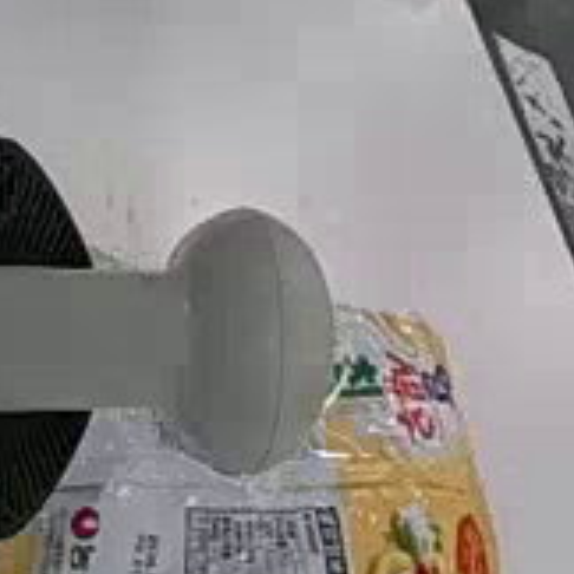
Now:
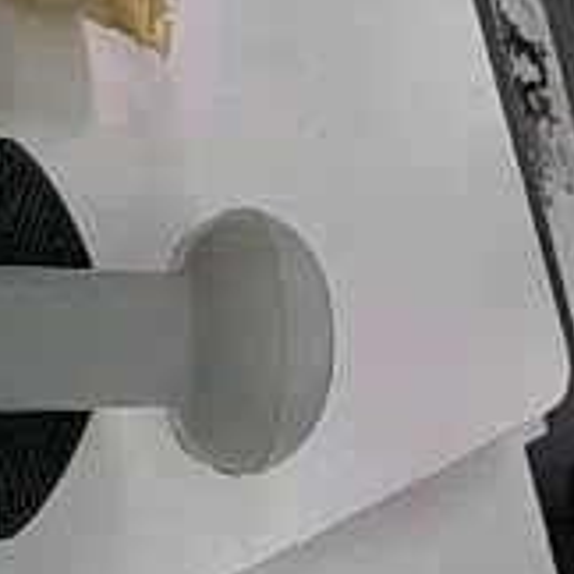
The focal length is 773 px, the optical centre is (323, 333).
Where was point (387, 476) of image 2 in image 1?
out of view
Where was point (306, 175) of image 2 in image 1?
out of view
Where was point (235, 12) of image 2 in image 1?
out of view
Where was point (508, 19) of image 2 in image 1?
out of view
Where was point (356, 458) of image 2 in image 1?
out of view
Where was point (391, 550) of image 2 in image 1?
out of view
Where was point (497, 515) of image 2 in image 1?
out of view
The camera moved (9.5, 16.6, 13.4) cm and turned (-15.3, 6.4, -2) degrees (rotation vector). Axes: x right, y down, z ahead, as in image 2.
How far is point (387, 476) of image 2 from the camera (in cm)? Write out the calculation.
Same point in image 1: out of view, so can't triangulate
Estimated depth ≈ 35.6 cm
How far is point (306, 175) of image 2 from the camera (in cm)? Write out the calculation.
Same point in image 1: out of view, so can't triangulate
Estimated depth ≈ 35.7 cm
